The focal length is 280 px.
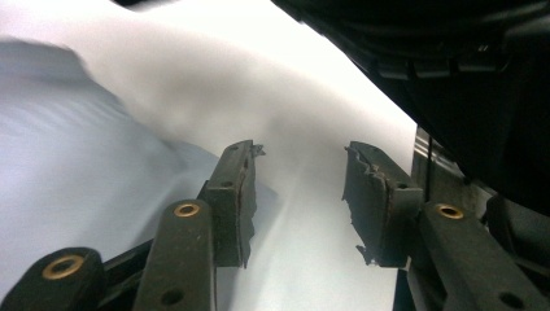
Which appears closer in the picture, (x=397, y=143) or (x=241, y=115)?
(x=241, y=115)

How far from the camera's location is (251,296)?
15.7 centimetres

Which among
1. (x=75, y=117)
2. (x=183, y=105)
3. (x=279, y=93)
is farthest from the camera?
(x=279, y=93)

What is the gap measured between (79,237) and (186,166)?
69 millimetres

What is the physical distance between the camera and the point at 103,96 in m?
0.190

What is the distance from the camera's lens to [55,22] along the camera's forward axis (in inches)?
8.42

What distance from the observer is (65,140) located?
15.4 cm

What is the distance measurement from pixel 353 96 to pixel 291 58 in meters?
0.069

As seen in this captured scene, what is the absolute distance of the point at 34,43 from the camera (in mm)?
198

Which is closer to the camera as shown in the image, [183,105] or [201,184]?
[201,184]

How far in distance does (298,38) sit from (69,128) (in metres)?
0.220

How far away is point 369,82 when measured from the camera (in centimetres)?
28.4

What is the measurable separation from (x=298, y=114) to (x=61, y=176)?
0.165 metres

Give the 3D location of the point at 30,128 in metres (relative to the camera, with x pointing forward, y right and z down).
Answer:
(0.153, -0.134, -0.015)

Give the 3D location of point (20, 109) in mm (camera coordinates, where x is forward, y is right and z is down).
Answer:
(161, -147, -27)

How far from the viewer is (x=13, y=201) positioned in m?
0.134

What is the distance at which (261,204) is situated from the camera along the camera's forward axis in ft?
0.610
